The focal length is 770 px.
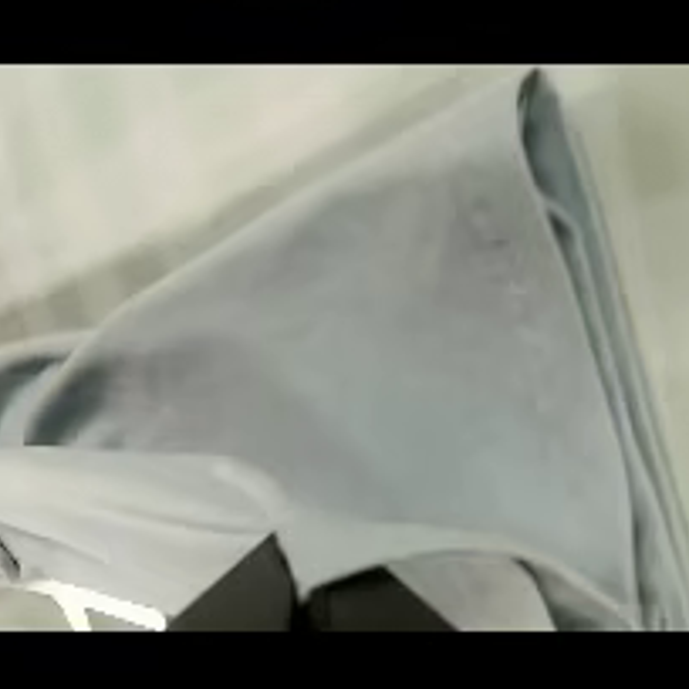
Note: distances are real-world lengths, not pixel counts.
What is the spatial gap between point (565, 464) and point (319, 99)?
0.443 feet

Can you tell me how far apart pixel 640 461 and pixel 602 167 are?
76 mm

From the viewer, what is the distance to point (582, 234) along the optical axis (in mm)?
204

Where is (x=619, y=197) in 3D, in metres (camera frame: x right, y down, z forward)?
(0.067, -0.036, 0.197)

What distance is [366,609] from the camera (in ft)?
0.450

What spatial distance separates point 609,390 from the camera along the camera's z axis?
21.0 cm

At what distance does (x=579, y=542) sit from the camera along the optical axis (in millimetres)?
221

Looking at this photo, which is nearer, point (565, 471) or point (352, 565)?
point (352, 565)

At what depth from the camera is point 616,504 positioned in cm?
21.4

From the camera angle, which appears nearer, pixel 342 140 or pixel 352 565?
pixel 352 565

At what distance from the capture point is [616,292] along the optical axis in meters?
0.201

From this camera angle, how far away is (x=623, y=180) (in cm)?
19.5

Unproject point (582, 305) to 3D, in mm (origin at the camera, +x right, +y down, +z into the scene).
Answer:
(63, -10, 210)

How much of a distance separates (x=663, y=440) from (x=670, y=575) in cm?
3.7

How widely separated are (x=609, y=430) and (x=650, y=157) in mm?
71

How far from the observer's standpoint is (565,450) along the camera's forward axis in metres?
0.220

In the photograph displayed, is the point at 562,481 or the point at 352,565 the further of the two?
the point at 562,481

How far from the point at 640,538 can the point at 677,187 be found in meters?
0.093

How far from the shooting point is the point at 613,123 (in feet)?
0.635

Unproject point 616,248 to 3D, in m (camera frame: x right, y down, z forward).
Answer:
(0.068, -0.024, 0.200)
